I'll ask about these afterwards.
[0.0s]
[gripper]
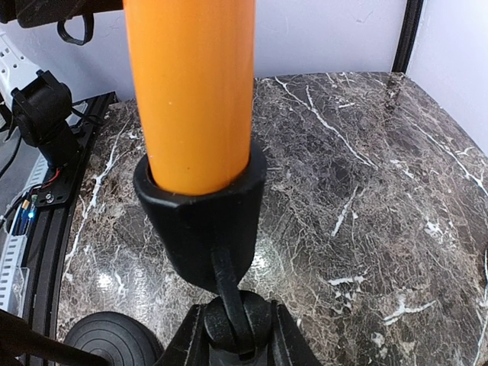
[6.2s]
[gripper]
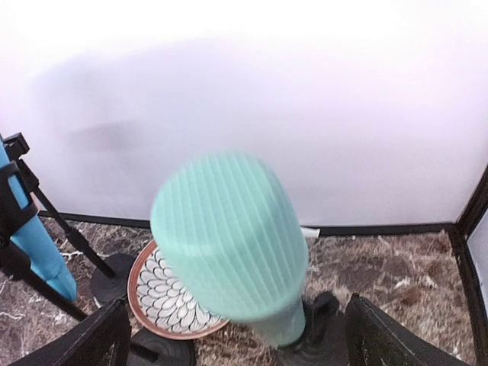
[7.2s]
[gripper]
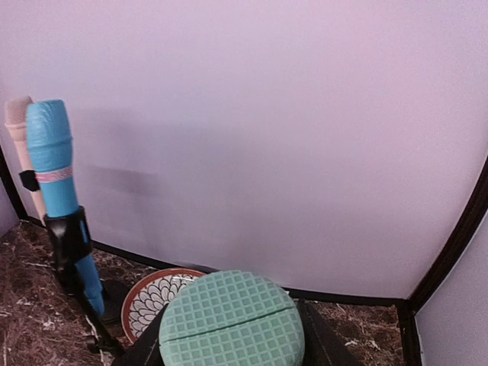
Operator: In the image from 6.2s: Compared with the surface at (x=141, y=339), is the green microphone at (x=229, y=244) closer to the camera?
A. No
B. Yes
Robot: B.
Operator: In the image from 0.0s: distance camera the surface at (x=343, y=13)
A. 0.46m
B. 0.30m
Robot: A.
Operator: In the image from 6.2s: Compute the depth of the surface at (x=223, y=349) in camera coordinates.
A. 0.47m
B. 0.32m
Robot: B.
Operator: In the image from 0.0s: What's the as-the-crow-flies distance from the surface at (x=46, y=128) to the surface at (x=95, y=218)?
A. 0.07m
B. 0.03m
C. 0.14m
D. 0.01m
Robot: C.
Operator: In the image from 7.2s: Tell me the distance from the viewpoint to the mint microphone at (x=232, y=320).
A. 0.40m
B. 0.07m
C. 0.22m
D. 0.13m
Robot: B.
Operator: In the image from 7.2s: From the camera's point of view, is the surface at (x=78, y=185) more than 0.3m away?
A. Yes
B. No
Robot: A.
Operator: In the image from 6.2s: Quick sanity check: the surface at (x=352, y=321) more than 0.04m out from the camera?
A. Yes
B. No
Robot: A.
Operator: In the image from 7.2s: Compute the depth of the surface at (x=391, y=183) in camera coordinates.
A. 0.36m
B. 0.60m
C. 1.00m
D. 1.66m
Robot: A.
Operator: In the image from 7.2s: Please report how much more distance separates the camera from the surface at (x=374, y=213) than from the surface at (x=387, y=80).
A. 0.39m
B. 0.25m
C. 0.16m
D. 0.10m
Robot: D.
